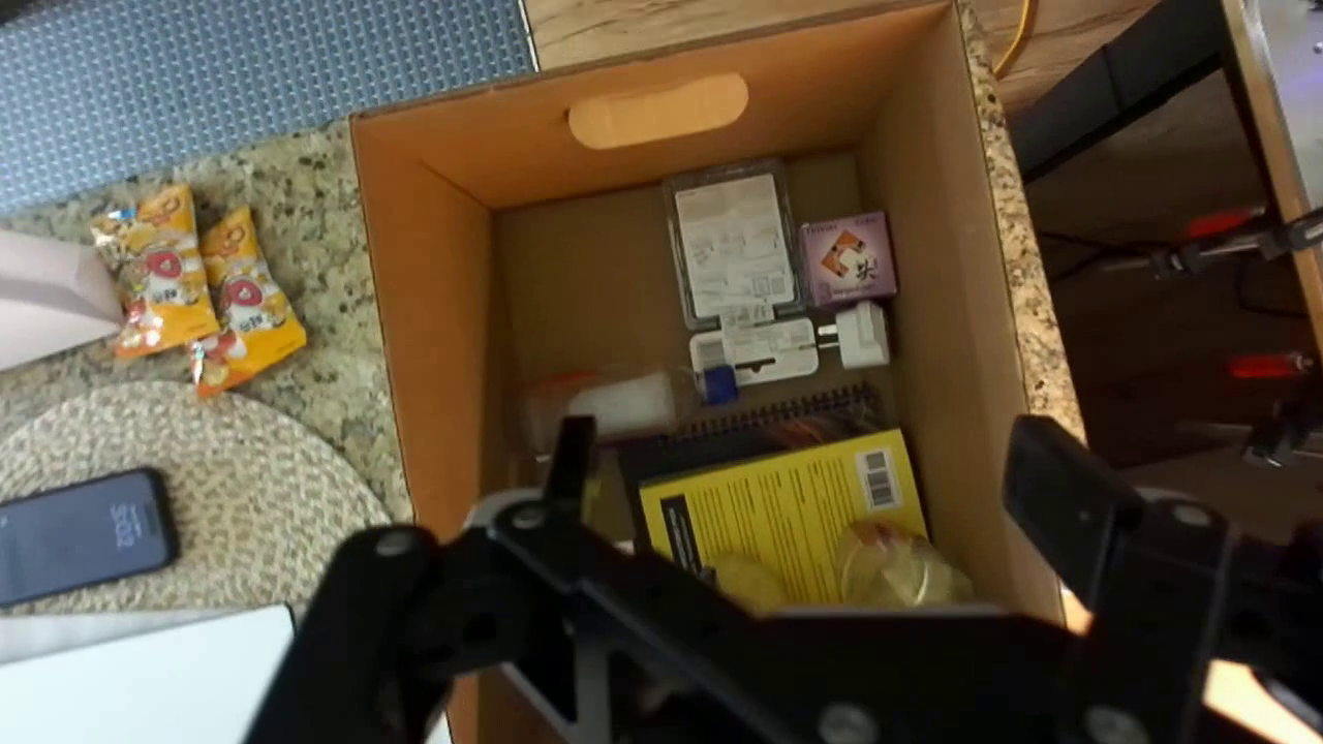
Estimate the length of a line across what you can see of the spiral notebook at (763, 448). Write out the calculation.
Real size ≈ 21.8 cm
Edges: (625, 491), (880, 413)
Size in pixels = √((880 − 625)² + (491 − 413)²) = 267 px
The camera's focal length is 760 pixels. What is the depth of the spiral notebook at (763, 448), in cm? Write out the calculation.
Distance = focal length × real size / size in pixels = 760 × 21.8 / 267 = 62.1 cm
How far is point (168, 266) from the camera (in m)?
0.515
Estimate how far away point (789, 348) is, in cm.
60.5
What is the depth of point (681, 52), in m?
0.380
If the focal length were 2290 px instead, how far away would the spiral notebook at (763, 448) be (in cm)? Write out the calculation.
Distance = focal length × real size / size in pixels = 2290 × 21.8 / 267 = 187.0 cm
